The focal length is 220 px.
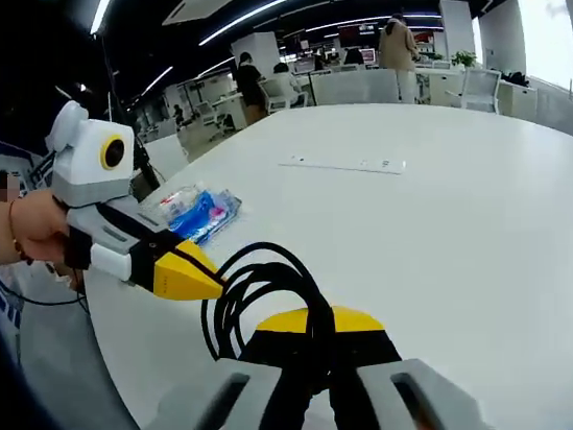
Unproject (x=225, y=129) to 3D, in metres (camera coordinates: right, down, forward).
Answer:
(-1.376, -1.851, 4.495)

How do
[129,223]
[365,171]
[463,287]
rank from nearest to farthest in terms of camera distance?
[129,223], [463,287], [365,171]

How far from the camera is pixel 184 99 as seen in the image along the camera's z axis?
474.7 cm

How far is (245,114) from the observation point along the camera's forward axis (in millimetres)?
4047

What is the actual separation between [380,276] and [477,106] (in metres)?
2.383

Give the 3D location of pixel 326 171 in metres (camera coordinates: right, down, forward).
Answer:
(0.081, -0.090, 0.446)

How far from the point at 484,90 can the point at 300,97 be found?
2.431 metres

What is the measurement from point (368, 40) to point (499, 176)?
3.216 meters

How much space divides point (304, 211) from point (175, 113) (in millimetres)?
5869

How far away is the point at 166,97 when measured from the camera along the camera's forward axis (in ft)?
14.719

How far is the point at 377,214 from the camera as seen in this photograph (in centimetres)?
30.4

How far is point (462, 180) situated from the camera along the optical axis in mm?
298

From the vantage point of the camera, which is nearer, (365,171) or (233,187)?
(365,171)

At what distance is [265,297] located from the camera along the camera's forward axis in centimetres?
25.0

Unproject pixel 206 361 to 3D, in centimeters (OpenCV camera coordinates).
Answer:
(-9.7, 16.5, 19.7)

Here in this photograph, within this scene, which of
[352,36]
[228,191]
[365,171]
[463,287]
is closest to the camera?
[463,287]

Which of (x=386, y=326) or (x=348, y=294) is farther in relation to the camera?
(x=348, y=294)

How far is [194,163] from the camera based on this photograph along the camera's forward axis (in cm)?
78.8

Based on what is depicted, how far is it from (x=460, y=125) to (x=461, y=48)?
17.773 feet

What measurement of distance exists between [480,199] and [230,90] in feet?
20.154

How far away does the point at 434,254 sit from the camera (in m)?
0.219

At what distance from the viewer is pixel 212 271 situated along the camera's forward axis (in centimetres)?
15.1

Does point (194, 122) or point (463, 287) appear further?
point (194, 122)
